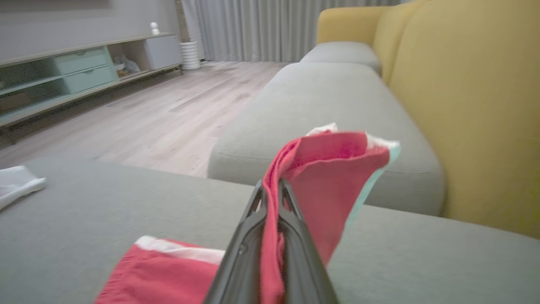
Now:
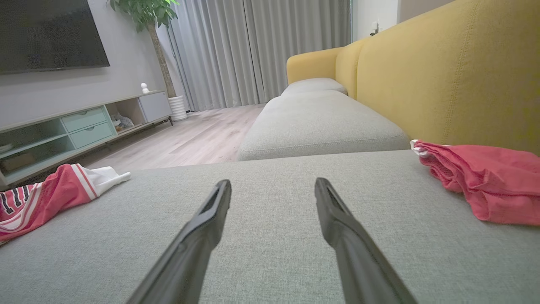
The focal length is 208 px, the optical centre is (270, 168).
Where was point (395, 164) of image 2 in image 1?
[407, 282]
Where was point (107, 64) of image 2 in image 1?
out of view
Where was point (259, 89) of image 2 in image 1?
[283, 44]
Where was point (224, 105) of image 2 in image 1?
[242, 58]
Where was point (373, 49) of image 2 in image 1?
[428, 21]
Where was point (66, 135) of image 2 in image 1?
[61, 77]
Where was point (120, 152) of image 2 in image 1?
[121, 101]
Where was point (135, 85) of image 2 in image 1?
[144, 24]
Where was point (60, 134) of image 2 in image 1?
[55, 75]
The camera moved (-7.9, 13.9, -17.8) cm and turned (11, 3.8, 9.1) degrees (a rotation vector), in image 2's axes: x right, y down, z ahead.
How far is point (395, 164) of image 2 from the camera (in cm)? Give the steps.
Match in image 1: (407, 282)
Lens distortion: small
With the camera's turn undone = (407, 282) rotated by (-11, -3.8, -9.1) degrees = (424, 308)
Disparity in y = 308 - 164 = 144 px
Pixels from centre = 308 - 168 = 140 px
Depth = (focal length * move down - pixels from centre * move ahead) / disparity = (208 * 13.9 - 140 * (-17.8)) / 144 = (2891.2 - (-2492)) / 144 = 5383.2 / 144 = 37.4 cm
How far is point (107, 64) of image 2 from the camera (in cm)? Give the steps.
Match in image 1: out of view, so can't triangulate
Depth by eye ≈ 233.4 cm
